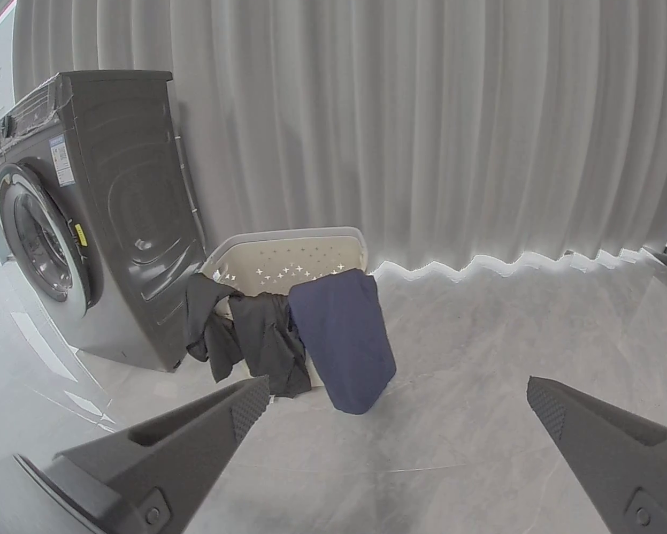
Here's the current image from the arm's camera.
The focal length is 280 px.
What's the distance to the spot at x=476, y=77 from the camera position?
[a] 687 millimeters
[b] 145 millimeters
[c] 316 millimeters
a

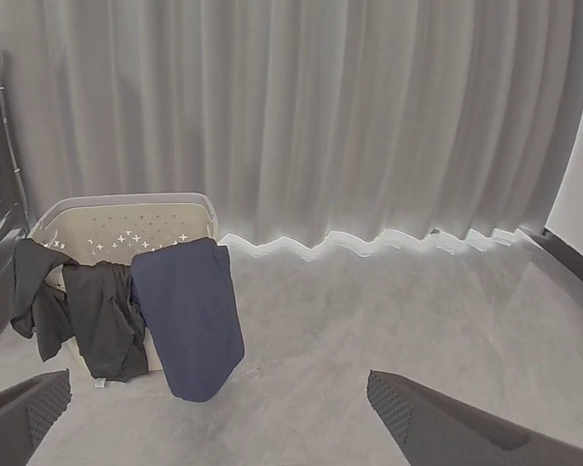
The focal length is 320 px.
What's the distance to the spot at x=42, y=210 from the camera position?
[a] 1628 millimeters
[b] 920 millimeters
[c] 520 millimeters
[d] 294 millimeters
b

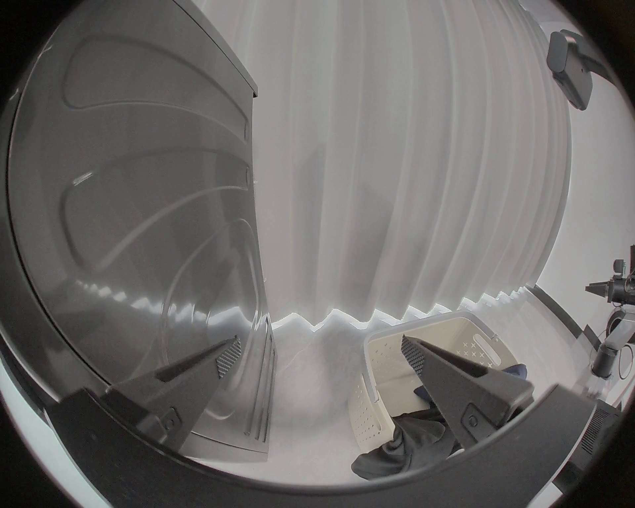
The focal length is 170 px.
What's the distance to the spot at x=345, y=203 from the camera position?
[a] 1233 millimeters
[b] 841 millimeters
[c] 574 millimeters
c

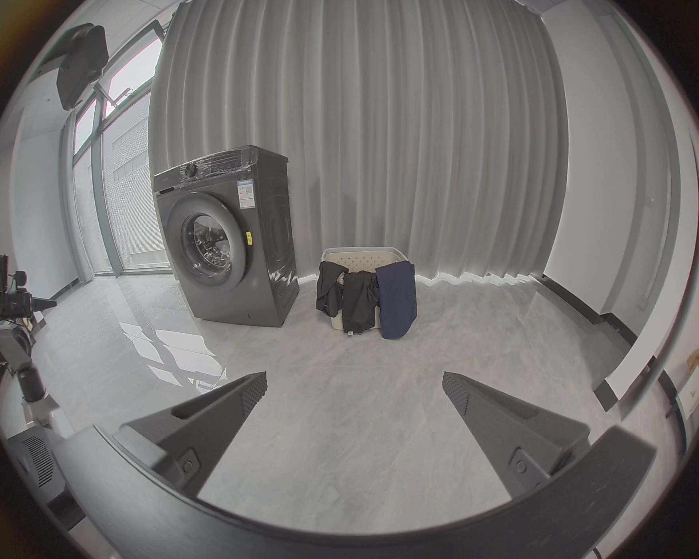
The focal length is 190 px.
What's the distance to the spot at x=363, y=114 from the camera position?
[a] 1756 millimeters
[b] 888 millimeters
b

